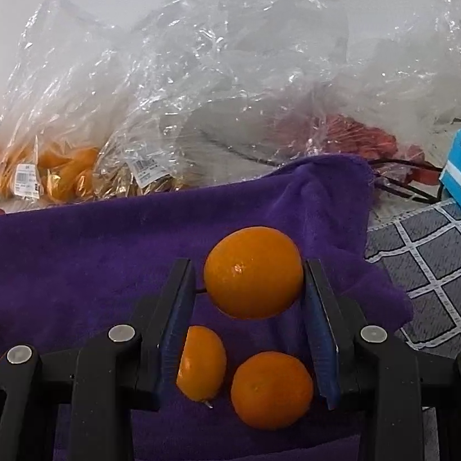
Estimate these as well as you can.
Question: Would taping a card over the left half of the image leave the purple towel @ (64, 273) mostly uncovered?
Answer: No.

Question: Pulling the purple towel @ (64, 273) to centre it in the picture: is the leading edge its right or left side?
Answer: Right.

